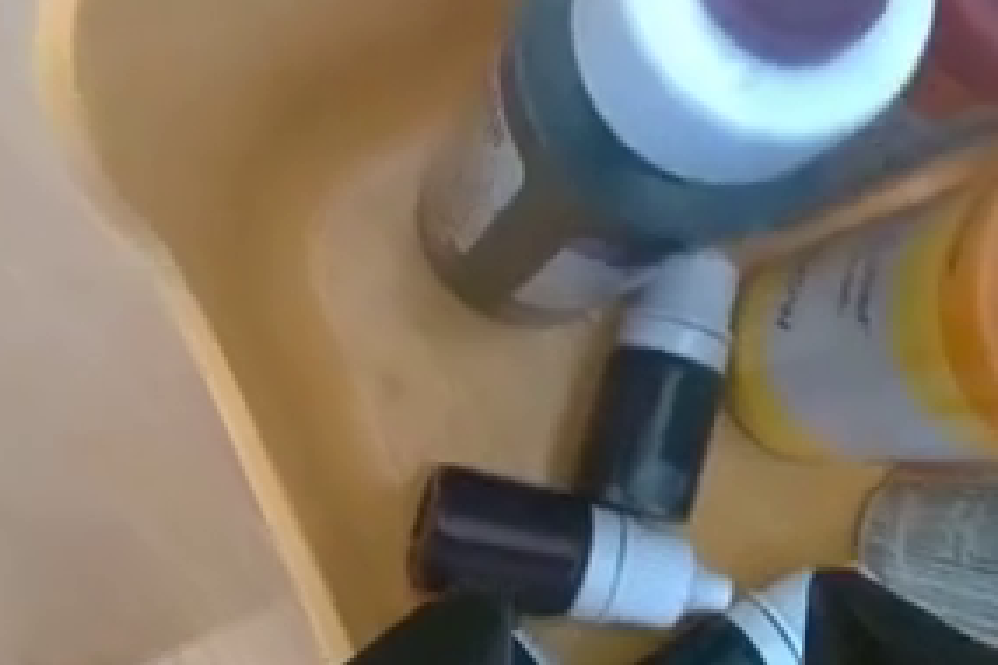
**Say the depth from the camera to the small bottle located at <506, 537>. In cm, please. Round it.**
The camera is 17 centimetres from the small bottle located at <506, 537>.

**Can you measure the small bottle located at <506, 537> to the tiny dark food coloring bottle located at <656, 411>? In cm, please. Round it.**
3 centimetres

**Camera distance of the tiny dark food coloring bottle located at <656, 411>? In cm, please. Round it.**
Close to 18 centimetres.

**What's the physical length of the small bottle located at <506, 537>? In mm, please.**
My estimate is 51 millimetres.

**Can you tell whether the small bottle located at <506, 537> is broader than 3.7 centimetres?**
no

